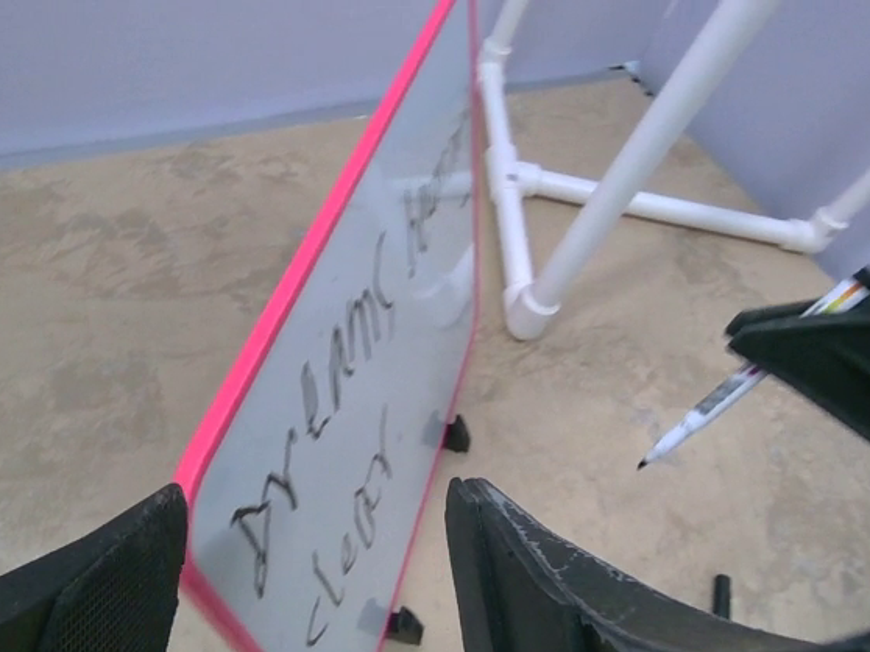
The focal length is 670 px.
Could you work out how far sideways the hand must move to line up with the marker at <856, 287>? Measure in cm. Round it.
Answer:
21 cm right to line up with the marker at <856, 287>.
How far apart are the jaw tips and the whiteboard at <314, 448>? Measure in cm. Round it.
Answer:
About 10 cm.
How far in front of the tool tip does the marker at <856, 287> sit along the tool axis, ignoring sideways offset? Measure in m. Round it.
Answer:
Around 0.13 m to go.
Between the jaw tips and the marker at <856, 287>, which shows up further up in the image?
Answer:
The marker at <856, 287> is further up in the image.
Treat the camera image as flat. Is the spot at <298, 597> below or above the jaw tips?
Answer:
In the camera image, the spot at <298, 597> is below the jaw tips.
